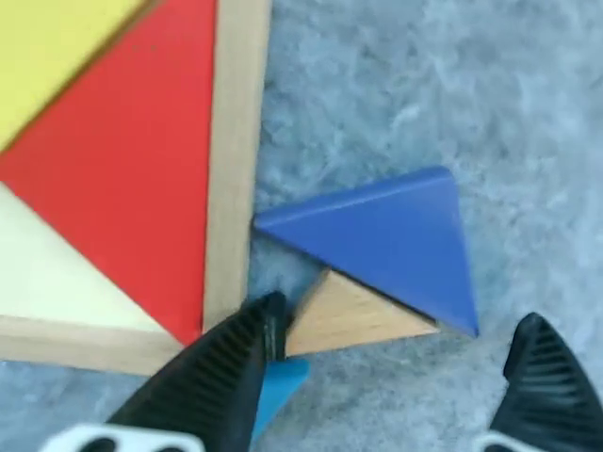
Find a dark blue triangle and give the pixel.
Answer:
(385, 235)

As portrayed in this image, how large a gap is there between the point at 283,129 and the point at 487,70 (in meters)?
0.047

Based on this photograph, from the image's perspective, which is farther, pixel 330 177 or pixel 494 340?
pixel 494 340

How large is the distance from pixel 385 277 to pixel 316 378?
48 millimetres

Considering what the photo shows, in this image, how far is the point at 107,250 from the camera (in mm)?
103

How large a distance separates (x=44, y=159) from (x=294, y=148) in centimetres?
5.5

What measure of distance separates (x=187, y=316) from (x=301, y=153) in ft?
0.171

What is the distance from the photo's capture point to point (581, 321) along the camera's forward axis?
121 millimetres

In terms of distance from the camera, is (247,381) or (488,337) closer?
(247,381)

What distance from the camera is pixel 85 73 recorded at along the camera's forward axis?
8.6 cm

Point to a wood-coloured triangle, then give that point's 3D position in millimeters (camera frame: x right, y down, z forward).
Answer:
(343, 315), at (8, 24, 111)

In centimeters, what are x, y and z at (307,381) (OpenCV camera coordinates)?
(-0.1, 4.9, 13.3)

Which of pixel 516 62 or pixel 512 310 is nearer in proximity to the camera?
pixel 516 62

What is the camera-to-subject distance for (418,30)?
3.55 inches

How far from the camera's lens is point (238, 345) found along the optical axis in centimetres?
9.8

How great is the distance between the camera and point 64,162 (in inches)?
3.67

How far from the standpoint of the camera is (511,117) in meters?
0.097

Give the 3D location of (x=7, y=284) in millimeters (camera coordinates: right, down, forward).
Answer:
(-84, 16, 117)

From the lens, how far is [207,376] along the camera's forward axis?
8.9 centimetres
